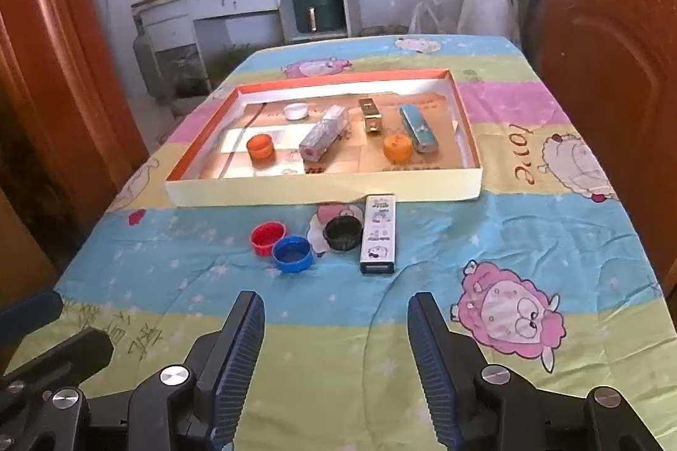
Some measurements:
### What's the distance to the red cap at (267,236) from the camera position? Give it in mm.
I'd say 313 mm.

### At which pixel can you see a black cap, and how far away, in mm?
(343,233), 303 mm

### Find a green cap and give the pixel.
I don't see any green cap in this image.

